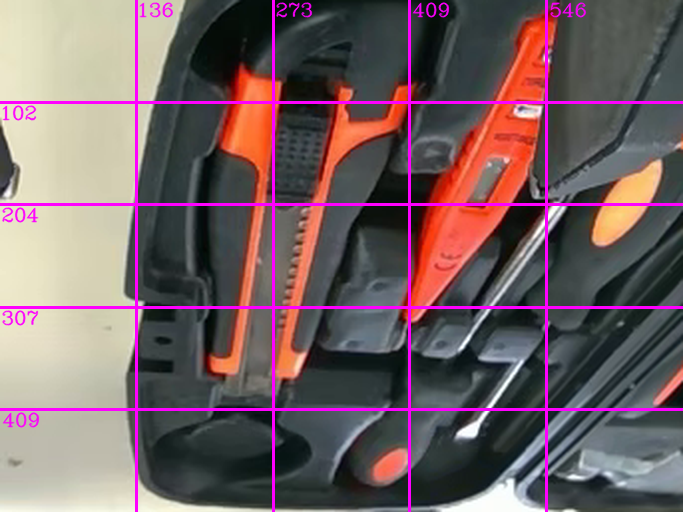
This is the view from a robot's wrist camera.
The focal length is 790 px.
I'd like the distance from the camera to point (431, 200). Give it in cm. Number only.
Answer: 20
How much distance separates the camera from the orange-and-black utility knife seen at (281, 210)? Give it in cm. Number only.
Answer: 18
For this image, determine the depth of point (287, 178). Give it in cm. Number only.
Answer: 17
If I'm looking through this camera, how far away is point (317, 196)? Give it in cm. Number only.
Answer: 18
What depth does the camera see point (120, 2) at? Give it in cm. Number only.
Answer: 16
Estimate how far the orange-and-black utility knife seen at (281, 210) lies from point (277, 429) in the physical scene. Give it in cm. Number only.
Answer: 13
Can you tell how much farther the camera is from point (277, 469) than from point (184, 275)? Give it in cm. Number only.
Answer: 10
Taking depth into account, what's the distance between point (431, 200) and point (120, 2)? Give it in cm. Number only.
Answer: 9
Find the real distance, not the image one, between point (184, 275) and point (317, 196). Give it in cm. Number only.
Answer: 4
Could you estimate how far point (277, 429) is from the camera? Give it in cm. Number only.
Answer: 29
